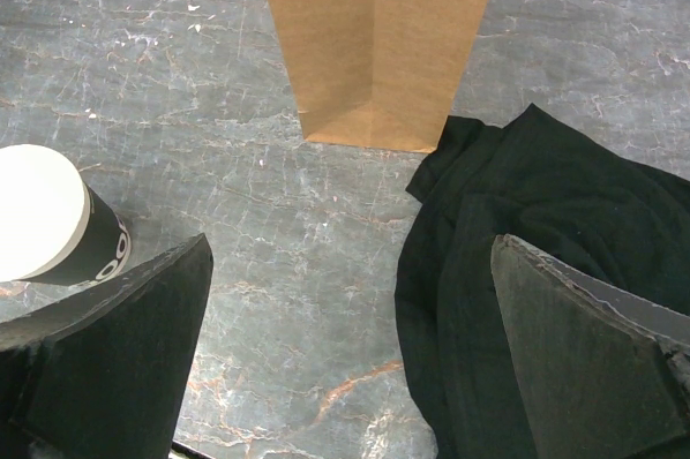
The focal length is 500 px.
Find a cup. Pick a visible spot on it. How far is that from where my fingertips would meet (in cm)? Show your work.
Where the fingertips would meet: pixel (349, 245), depth ≈ 15.0 cm
Cup: pixel (25, 227), depth ≈ 30.2 cm
Forward = object depth − fingertip depth = 30.2 − 15.0 = 15.2 cm
Right of the fingertips ≈ -20.0 cm
Down from the fingertips ≈ 0.7 cm
Distance = √(forward² + right² + down²) = √(15.2² + (-20.0)² + 0.7²) = 25.1 cm
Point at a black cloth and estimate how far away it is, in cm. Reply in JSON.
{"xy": [668, 236], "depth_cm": 34.3}
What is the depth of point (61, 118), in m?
0.45
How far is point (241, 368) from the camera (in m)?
0.38
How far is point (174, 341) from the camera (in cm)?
11.9
